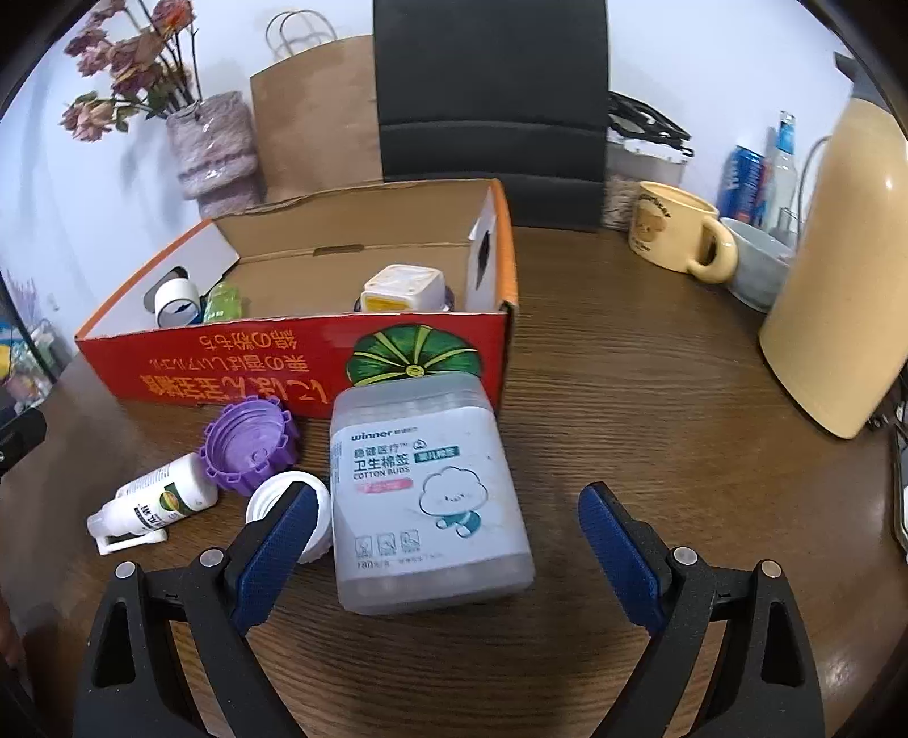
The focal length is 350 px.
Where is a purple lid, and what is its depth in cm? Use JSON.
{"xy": [249, 448], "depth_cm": 15.6}
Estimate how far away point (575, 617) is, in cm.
10.6
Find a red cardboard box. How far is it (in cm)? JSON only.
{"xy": [238, 369], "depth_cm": 15.4}
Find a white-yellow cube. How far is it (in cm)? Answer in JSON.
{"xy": [403, 289], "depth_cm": 19.9}
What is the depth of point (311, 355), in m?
0.142
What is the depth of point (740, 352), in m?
0.207
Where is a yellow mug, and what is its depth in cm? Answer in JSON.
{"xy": [675, 233], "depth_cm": 26.9}
